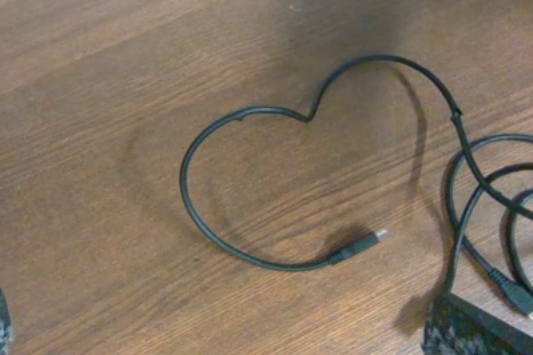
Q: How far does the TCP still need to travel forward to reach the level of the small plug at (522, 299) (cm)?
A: 18.1 centimeters in the pointing direction.
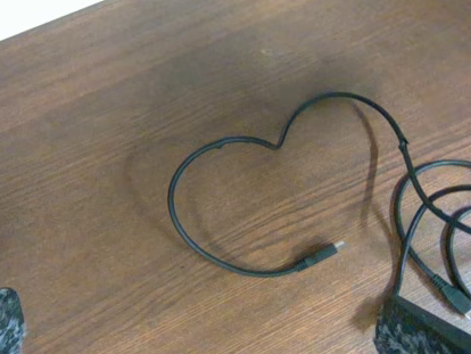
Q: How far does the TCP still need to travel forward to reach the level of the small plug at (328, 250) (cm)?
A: 22.3 centimeters in the pointing direction.
